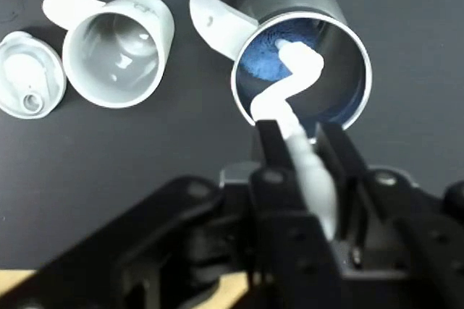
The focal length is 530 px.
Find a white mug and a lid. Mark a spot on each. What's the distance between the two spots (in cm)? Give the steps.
White mug: at (119, 30), depth ≈ 55.1 cm
Lid: at (23, 70), depth ≈ 57.1 cm
Difference across the image ≈ 11.4 cm
Depth difference = 57.1 − 55.1 = 2.0 cm
Distance = √(difference across the image² + depth difference²) = √(11.4² + 2.0²) = 11.6 cm
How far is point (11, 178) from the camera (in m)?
0.634
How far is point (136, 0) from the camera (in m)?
0.487
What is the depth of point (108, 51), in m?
0.533
